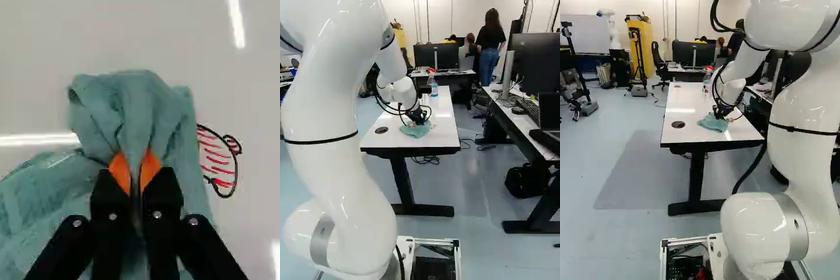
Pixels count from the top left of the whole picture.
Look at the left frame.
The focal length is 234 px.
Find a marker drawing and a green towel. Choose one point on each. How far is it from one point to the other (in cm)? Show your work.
Marker drawing: at (218, 160), depth ≈ 21.1 cm
Green towel: at (127, 112), depth ≈ 19.3 cm
Offset in the image plane ≈ 9.2 cm
Depth offset = 21.1 - 19.3 = 1.8 cm
Straight-line distance = sqrt(offset in the image plane^2 + depth offset^2) = sqrt(9.2^2 + 1.8^2) = 9.4 cm
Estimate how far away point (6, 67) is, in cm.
23.5
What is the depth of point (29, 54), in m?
0.239
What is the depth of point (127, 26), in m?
0.247
